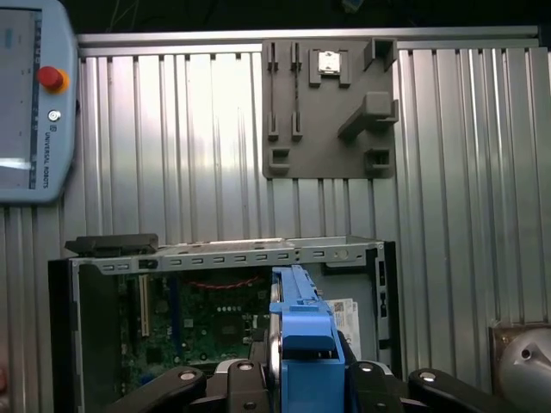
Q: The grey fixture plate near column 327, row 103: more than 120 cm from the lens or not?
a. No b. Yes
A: a
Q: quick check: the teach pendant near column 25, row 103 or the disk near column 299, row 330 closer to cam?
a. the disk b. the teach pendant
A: a
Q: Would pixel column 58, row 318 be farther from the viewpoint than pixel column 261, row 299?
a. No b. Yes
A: a
